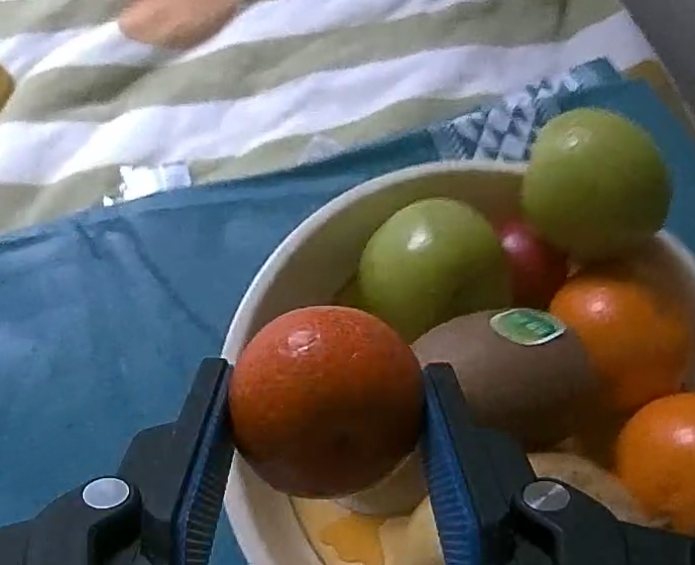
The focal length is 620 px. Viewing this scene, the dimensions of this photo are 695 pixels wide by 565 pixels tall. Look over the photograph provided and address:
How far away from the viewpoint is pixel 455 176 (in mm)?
234

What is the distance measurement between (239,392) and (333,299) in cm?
12.2

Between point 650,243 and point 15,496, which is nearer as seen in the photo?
point 15,496

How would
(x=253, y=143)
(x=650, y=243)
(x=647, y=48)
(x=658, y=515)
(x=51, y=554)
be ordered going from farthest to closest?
(x=647, y=48) > (x=253, y=143) > (x=650, y=243) > (x=658, y=515) > (x=51, y=554)

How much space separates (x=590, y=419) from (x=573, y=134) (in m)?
0.093

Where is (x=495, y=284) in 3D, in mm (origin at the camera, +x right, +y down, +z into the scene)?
(48, 1, 197)

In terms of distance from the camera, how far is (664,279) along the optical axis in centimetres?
20.5

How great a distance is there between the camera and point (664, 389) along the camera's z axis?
187 millimetres

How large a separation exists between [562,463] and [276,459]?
3.49 inches

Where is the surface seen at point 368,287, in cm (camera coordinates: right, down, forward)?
(0.7, 0.1, 20.4)

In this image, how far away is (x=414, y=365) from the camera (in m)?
0.114

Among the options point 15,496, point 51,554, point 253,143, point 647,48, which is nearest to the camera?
point 51,554

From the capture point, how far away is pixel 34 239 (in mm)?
240

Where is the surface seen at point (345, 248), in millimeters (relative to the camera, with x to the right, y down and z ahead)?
(-1, -12, 225)

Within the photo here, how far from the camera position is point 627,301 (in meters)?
0.192

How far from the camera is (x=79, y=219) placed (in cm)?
24.8

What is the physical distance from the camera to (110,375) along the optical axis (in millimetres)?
216

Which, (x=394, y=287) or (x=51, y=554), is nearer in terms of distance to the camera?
(x=51, y=554)

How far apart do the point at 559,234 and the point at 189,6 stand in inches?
20.99

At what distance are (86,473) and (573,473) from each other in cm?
15.8

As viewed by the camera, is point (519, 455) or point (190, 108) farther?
point (190, 108)

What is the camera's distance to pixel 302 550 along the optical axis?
0.185 m

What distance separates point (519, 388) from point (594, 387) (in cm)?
3.4
